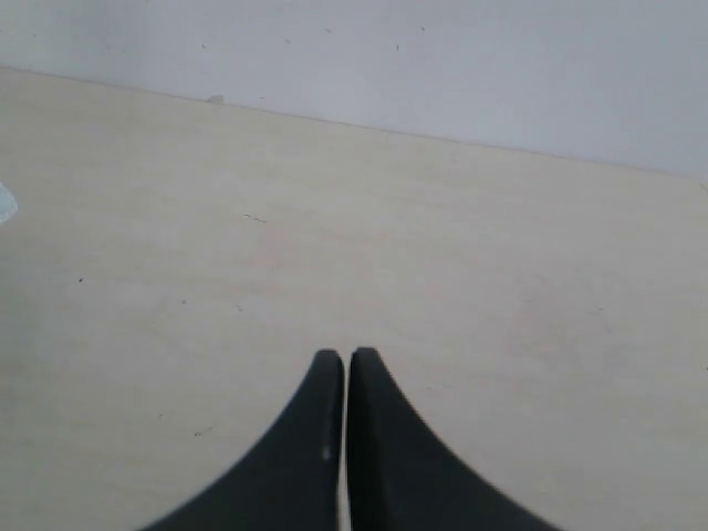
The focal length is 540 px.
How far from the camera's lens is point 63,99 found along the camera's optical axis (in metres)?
0.631

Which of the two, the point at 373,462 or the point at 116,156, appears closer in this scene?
the point at 373,462

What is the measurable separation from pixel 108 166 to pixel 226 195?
0.392 ft

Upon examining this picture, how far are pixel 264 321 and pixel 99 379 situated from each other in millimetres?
106

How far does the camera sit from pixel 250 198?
0.502 meters

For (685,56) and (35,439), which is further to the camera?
(685,56)

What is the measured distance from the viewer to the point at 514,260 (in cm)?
46.8

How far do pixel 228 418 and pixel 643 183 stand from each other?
53.7cm

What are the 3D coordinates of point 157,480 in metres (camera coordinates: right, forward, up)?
(-0.097, 0.274, -0.119)

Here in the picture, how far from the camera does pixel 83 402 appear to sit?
1.006ft

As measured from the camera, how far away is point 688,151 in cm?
63.5

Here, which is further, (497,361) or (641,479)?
(497,361)

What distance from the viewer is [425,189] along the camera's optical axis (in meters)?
0.555

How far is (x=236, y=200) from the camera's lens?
1.626 feet

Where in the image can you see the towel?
(3,204)

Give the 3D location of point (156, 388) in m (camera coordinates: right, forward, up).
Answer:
(-0.114, 0.319, -0.086)

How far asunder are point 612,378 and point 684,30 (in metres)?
0.395

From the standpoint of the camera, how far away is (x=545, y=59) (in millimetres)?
591
